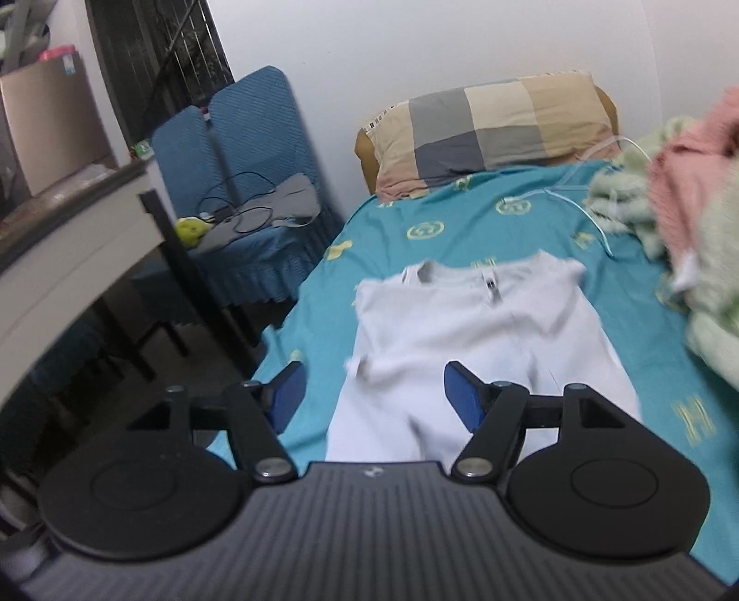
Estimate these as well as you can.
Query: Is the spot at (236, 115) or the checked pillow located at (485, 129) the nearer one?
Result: The checked pillow located at (485, 129).
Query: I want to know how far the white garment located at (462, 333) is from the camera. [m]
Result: Approximately 0.332 m.
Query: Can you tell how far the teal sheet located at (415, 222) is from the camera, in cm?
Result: Approximately 69.5 cm.
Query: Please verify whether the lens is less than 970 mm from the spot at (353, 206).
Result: No.
